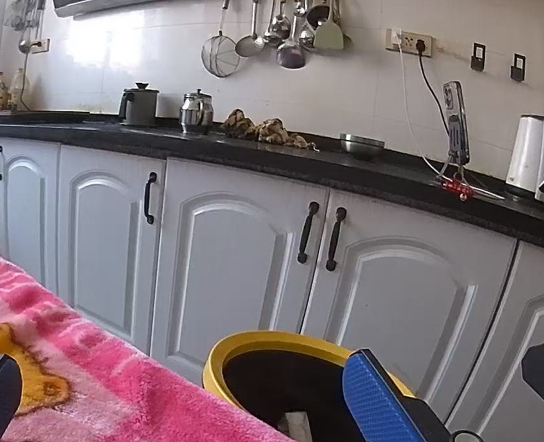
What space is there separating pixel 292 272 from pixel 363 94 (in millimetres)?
726

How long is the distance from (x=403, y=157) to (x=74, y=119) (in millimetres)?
1266

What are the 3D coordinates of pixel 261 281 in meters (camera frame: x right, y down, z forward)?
(-0.022, 0.132, 0.874)

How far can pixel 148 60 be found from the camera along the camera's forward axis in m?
1.529

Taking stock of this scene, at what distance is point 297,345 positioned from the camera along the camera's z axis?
552mm

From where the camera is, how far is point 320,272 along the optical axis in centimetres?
81.9

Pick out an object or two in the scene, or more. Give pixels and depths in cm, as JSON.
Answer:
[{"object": "bin", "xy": [289, 396], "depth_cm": 54.8}]

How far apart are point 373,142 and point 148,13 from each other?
3.595 ft

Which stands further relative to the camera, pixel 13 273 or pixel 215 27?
pixel 215 27

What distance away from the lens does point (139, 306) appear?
1027 millimetres

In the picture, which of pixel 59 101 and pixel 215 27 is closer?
pixel 215 27

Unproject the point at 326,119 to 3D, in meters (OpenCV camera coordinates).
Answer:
(0.196, -0.343, 1.322)

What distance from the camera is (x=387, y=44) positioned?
120.1 cm

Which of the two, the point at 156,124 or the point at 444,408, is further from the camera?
the point at 156,124

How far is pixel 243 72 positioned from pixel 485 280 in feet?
3.568

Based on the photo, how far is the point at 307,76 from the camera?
51.88 inches

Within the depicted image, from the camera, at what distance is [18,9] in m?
1.768

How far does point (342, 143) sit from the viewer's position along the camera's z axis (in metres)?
1.194
